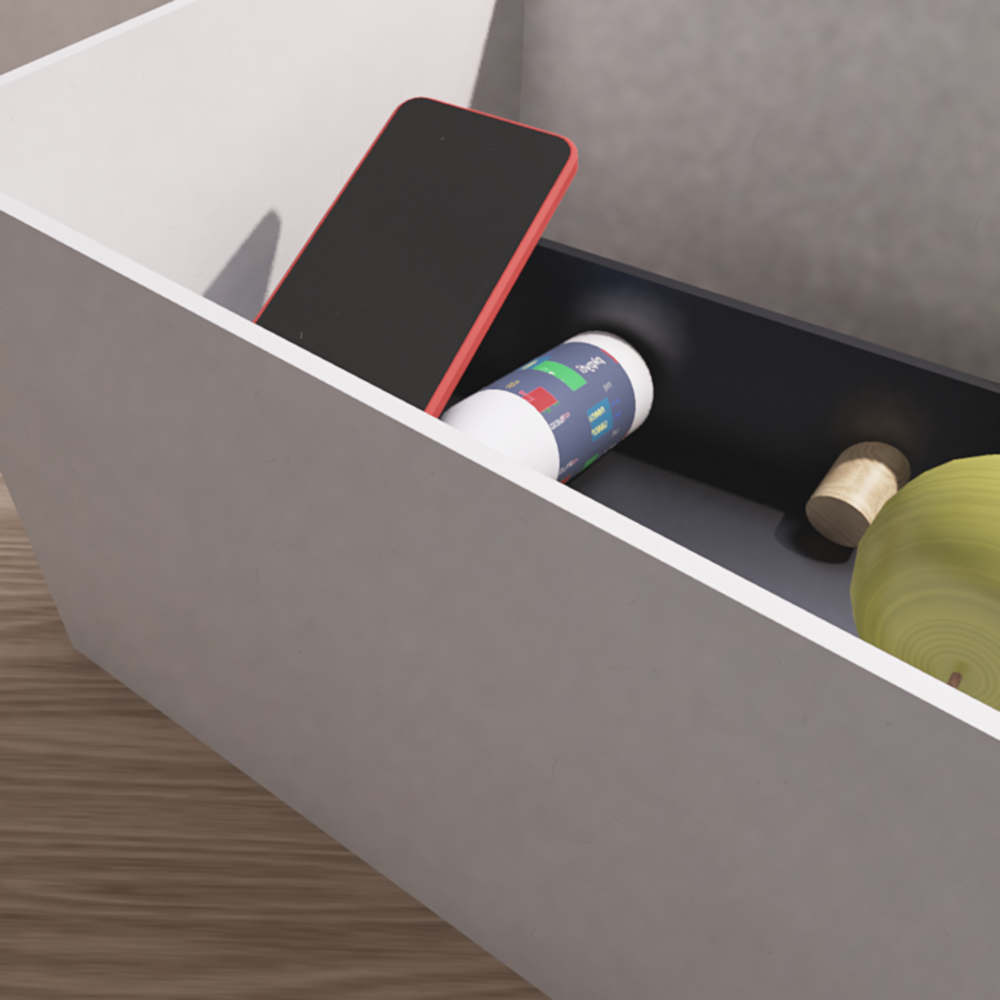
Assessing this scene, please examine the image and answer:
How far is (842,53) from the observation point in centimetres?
42.6

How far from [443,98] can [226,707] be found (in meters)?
0.270

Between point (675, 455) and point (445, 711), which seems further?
point (675, 455)

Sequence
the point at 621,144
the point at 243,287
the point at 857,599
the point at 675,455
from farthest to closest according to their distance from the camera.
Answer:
1. the point at 621,144
2. the point at 675,455
3. the point at 243,287
4. the point at 857,599

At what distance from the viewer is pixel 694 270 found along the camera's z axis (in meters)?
0.528

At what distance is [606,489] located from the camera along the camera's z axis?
1.482 ft

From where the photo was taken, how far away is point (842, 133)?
1.460 ft

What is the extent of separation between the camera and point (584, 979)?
1.089 ft

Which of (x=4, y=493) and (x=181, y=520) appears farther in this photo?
(x=4, y=493)

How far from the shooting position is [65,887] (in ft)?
1.241

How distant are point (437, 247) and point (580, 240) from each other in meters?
0.215

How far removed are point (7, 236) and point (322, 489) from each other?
10.2 centimetres

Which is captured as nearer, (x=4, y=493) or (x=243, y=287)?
(x=243, y=287)

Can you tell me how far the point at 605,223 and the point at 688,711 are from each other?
0.369 metres

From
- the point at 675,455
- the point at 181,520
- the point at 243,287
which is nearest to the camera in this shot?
the point at 181,520

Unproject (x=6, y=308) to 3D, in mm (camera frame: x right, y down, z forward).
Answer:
(-130, -51, 296)

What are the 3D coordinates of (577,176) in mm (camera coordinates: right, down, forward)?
(37, -155, 536)

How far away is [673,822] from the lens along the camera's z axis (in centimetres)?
24.7

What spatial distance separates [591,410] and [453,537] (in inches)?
7.57

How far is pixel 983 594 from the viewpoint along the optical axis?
0.816 feet

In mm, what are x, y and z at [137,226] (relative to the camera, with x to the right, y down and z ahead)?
(-119, -90, 370)

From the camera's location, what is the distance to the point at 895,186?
17.51 inches

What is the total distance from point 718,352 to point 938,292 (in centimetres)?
10.0
